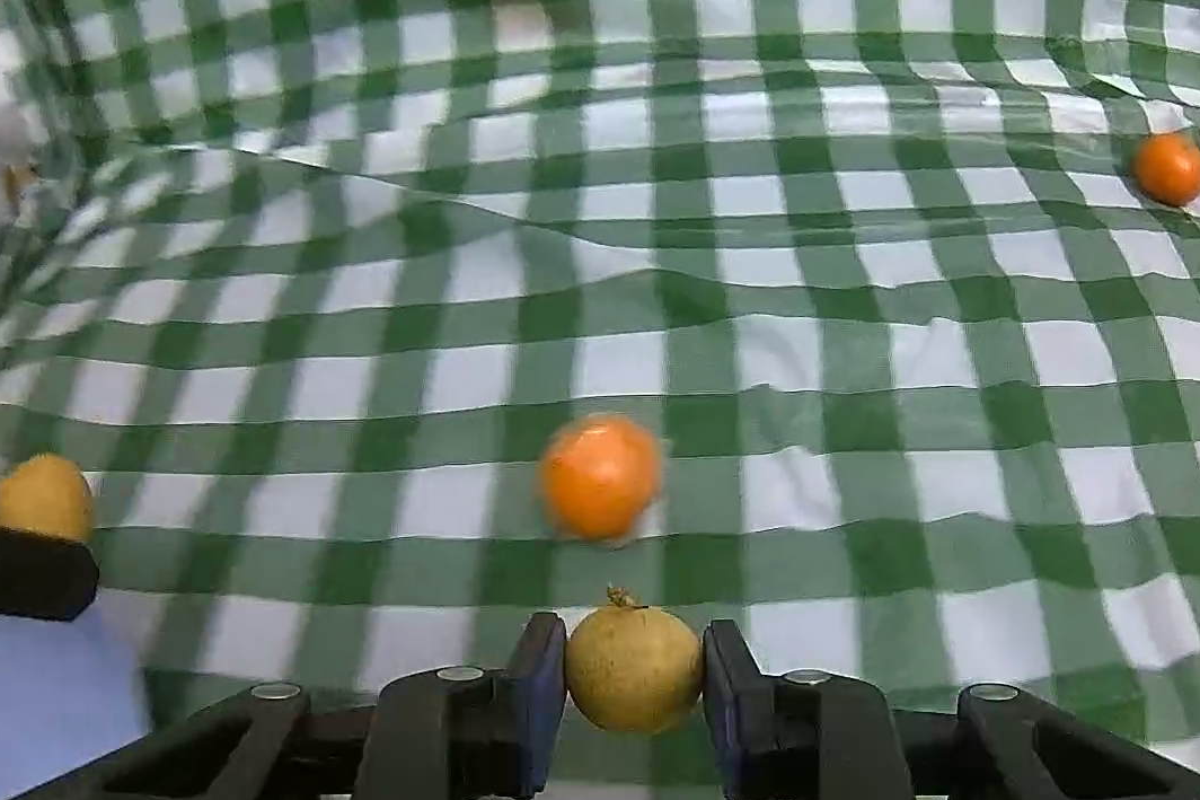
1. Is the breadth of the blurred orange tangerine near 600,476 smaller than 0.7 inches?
nope
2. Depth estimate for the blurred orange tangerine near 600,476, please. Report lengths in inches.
10.0 inches.
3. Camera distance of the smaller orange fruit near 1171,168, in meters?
It's about 0.338 meters away.
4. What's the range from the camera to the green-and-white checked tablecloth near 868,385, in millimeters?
Maybe 294 millimeters.
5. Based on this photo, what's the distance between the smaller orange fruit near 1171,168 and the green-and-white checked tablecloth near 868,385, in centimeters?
approx 21.6 centimeters
